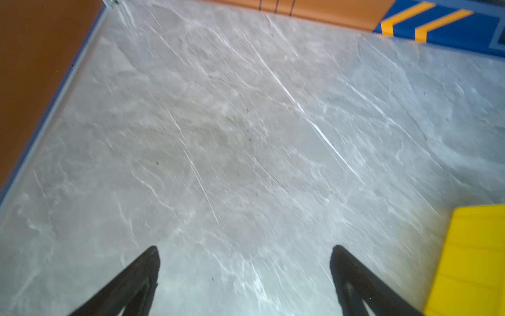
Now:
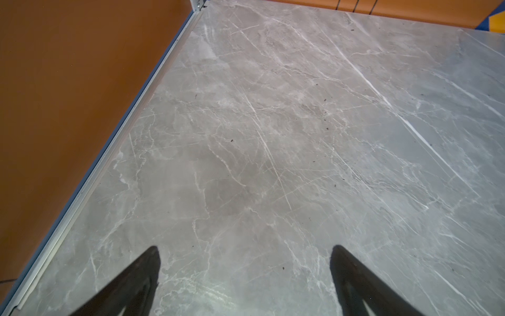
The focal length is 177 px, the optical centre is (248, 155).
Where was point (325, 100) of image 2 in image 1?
[247, 111]
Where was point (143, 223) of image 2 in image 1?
[63, 268]
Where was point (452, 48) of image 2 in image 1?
[352, 53]
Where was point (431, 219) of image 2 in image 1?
[330, 209]
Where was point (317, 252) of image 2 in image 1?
[242, 257]
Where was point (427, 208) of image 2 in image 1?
[328, 200]
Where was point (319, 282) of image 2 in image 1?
[244, 283]
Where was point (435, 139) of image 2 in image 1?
[336, 139]
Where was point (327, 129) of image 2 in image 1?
[249, 140]
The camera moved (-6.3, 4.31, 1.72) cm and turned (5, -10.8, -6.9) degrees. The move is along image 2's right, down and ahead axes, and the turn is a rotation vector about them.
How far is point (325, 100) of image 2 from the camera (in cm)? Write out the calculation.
Same point in image 1: (247, 111)
Lens distortion: small
With the camera's turn undone = (247, 111) rotated by (-5, 10.8, 6.9) degrees = (285, 129)
Disparity in x = 285 - 325 = -40 px
Pixels from centre = 285 - 248 = 37 px
Depth = (focal length * move right - pixels from centre * move ahead) / disparity = (177 * (-6.3) - 37 * 1.72) / (-40) = (-1115.1 - 63.64) / (-40) = -1178.74 / (-40) = 29.5 cm
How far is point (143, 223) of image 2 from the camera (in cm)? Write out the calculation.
Same point in image 1: (63, 268)
Lens distortion: small, but non-square pixels can throw off triangulation
Estimated depth ≈ 23.2 cm
